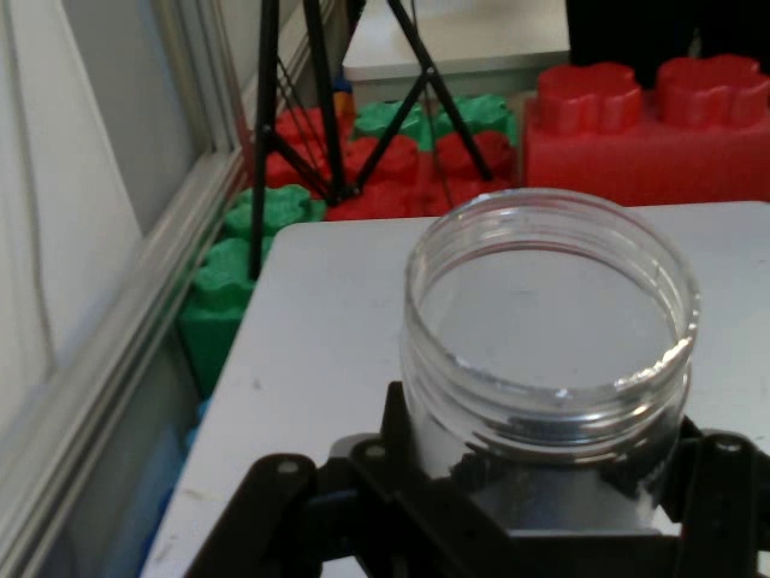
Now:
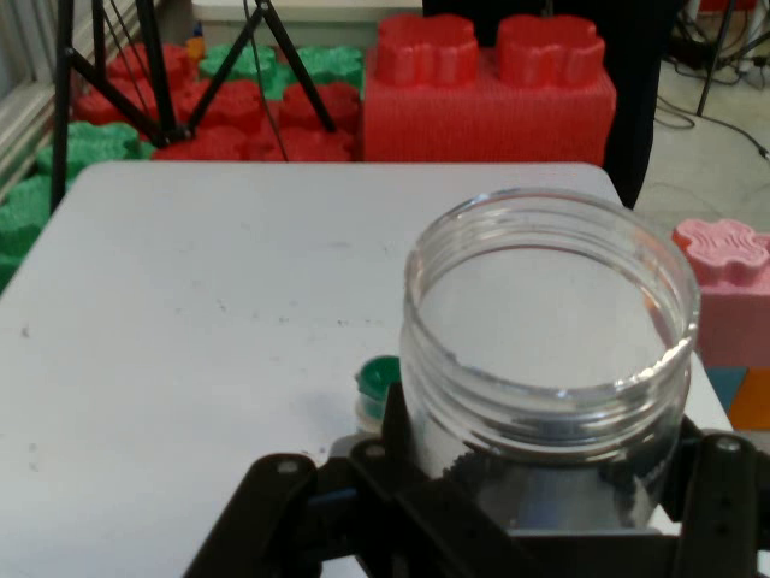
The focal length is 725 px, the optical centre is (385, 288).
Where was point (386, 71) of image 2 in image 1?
[550, 122]
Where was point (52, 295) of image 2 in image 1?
[272, 349]
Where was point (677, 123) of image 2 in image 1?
out of view
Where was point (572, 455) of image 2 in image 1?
moved
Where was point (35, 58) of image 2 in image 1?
[215, 129]
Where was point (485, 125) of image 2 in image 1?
[650, 168]
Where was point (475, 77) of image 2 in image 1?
[638, 122]
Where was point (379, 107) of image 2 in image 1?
[544, 158]
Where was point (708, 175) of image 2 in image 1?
out of view
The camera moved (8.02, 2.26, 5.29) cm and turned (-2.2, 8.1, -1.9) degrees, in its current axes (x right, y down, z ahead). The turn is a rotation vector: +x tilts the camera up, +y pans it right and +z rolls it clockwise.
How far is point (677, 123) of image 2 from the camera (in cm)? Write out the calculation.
In image 1: out of view, so can't triangulate
Estimated depth ≈ 210.4 cm
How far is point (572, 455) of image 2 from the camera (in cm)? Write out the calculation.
In image 1: it moved, so can't triangulate
Estimated depth ≈ 13.5 cm
